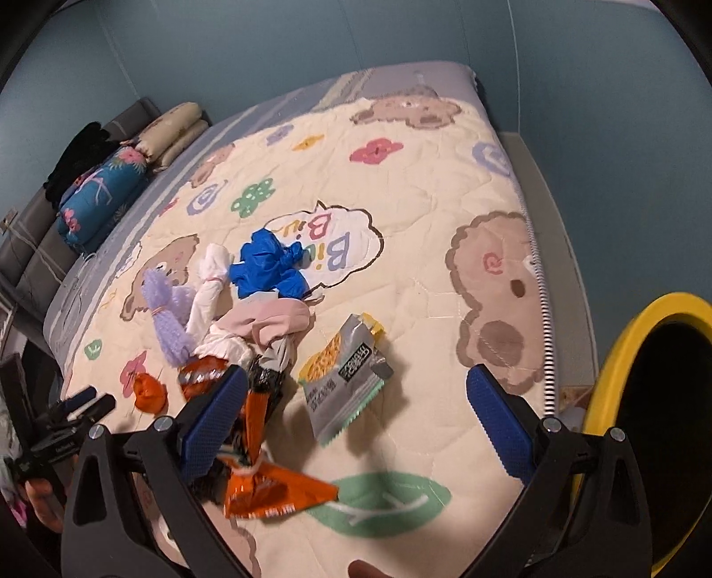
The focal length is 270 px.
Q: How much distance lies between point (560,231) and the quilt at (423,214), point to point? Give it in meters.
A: 0.859
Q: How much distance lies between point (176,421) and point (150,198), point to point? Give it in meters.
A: 1.367
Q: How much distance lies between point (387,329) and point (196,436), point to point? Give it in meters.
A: 0.174
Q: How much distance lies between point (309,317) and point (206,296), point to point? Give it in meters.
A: 0.141
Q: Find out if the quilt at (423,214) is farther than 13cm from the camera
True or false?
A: true
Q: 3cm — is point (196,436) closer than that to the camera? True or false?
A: false
